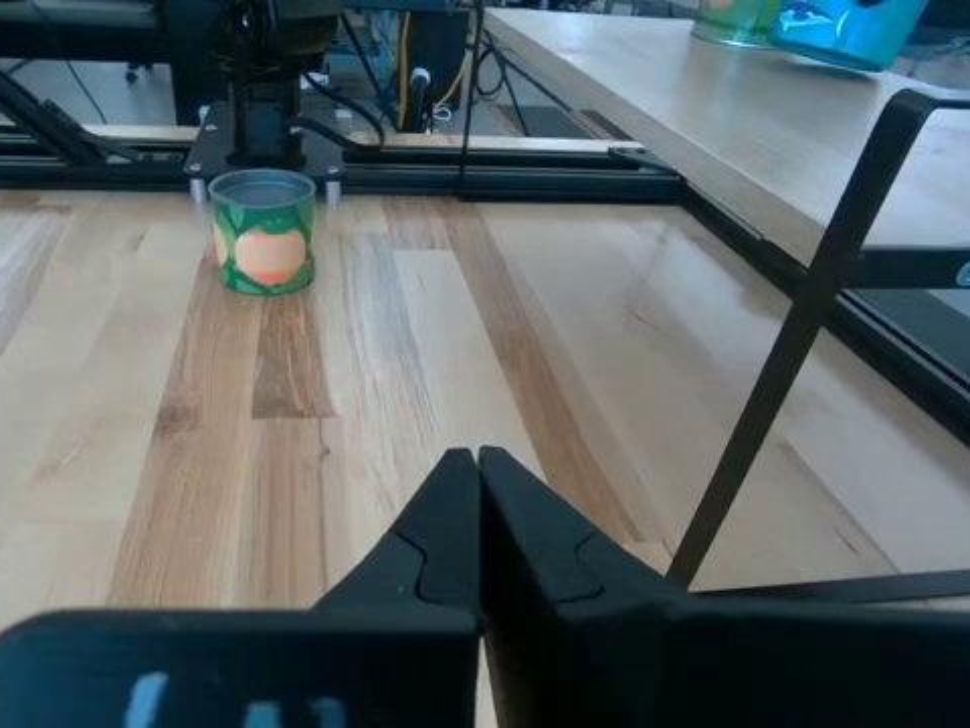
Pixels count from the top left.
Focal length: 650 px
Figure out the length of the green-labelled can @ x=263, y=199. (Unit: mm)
81 millimetres
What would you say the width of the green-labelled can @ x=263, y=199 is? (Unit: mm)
57 millimetres
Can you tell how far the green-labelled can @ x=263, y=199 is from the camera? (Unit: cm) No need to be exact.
41 centimetres
